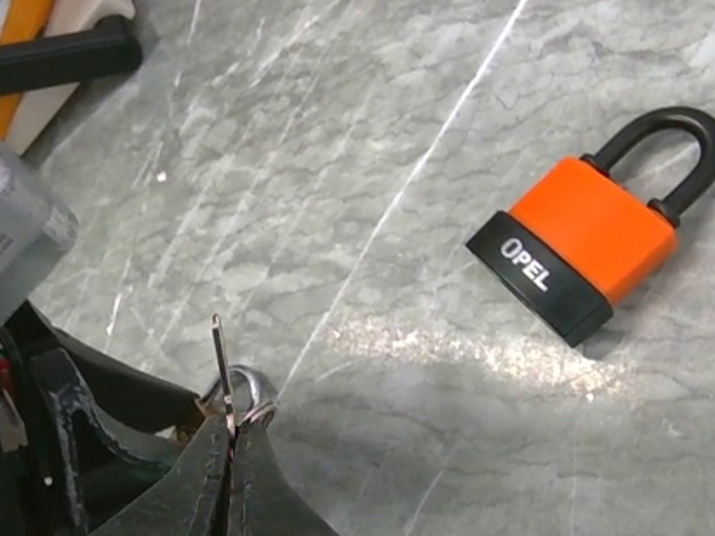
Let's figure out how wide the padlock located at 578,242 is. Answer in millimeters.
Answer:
41mm
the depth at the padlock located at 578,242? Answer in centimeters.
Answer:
Roughly 19.6cm from the viewpoint.
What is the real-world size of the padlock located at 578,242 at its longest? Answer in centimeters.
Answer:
Roughly 7.3cm.
